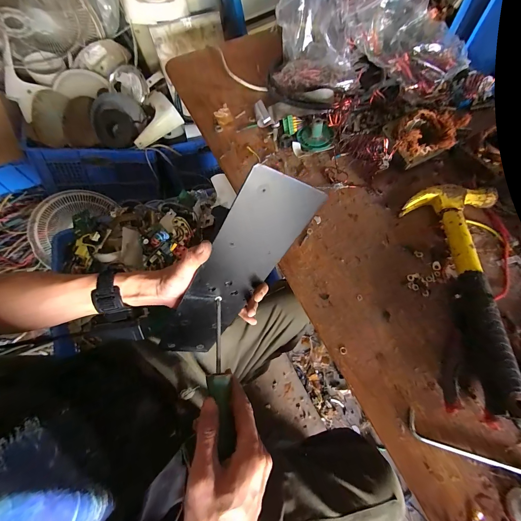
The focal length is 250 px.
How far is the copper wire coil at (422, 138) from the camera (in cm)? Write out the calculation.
Opposite edges: (389, 155), (471, 116)
True span ≈ 14.6 cm
Span in the image = √((471 − 389)² + (155 − 116)²) = 91 px
Depth = focal length × true span / span in the image = 250 × 14.6 / 91 = 40.1 cm
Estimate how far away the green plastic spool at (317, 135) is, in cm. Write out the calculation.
Opposite edges: (296, 136), (334, 136)
True span ≈ 6.7 cm
Span in the image = 334 − 296 = 38 px
Depth = focal length × true span / span in the image = 250 × 6.7 / 38 = 44.1 cm
